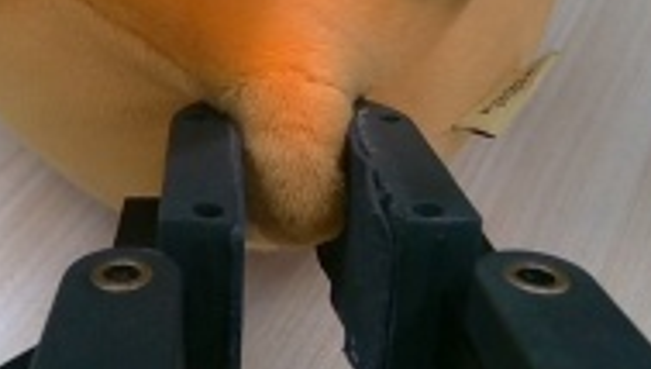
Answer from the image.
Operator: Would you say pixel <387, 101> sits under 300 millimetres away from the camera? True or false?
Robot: True.
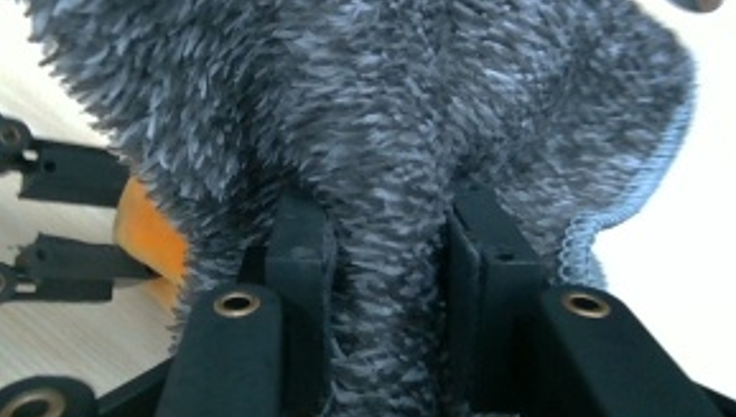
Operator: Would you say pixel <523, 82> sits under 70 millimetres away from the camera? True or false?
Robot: False.
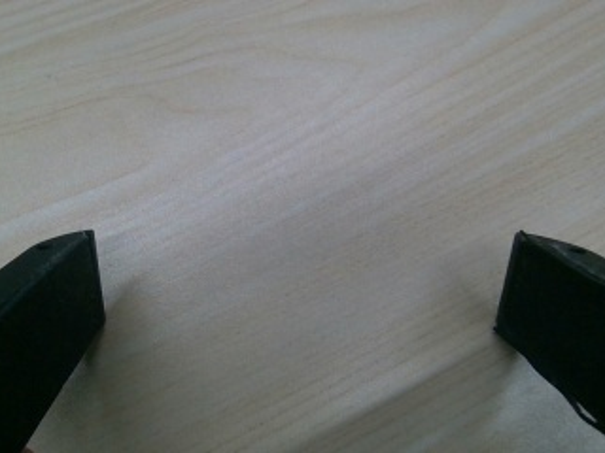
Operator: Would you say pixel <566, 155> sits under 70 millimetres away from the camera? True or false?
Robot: False.
